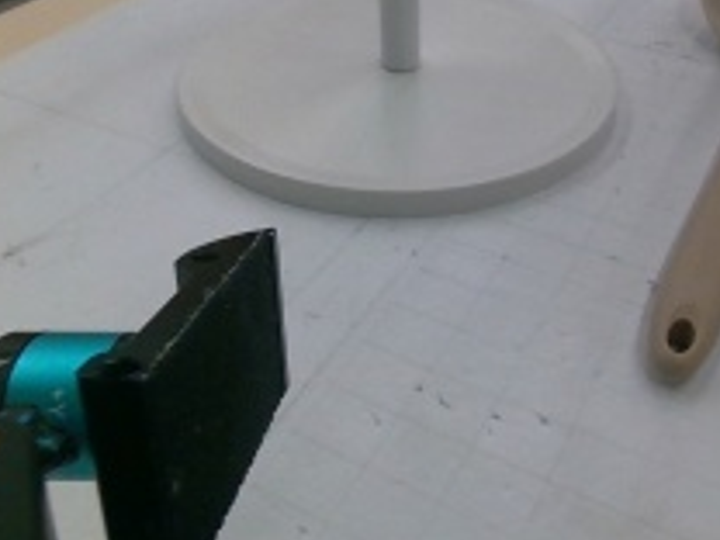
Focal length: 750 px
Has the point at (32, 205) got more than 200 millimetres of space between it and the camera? yes
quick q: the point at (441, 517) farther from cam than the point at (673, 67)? no
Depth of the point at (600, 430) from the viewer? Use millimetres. 219
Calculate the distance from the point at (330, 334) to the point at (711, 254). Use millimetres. 135
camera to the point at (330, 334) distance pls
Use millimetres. 255
